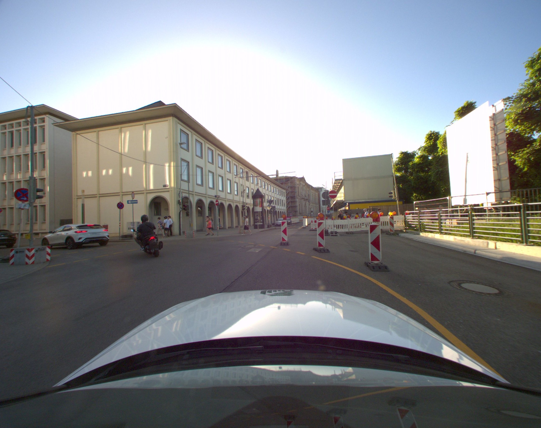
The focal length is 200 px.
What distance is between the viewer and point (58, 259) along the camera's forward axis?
8.38 meters

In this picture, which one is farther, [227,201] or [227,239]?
[227,201]

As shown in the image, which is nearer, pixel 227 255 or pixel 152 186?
pixel 227 255

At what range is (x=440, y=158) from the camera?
18.6 metres

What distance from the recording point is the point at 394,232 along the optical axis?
1364 centimetres

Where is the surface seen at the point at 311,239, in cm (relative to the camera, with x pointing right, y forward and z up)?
(217, 1195, -157)

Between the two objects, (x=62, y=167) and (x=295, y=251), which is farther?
(x=62, y=167)

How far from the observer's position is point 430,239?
9.76m

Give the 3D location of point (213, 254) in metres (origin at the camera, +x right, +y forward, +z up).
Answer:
(-2.47, 8.21, -1.66)

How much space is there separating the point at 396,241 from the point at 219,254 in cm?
861

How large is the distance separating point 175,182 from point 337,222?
48.7ft

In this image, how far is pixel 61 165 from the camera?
1010 inches

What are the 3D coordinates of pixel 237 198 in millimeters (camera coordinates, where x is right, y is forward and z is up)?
(-6056, 33374, 2337)

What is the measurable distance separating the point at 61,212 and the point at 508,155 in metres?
42.9

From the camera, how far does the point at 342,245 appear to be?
9.49m

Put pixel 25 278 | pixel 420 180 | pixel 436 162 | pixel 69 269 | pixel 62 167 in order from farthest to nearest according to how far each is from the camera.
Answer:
1. pixel 62 167
2. pixel 420 180
3. pixel 436 162
4. pixel 69 269
5. pixel 25 278

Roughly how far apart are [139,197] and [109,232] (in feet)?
25.0

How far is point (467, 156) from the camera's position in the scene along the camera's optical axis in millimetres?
11189

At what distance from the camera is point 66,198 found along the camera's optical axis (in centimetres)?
2601

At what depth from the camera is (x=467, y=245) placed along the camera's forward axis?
298 inches

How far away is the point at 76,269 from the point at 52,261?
3235 millimetres

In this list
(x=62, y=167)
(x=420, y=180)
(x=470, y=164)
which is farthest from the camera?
(x=62, y=167)

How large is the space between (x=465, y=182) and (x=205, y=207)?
22719 mm
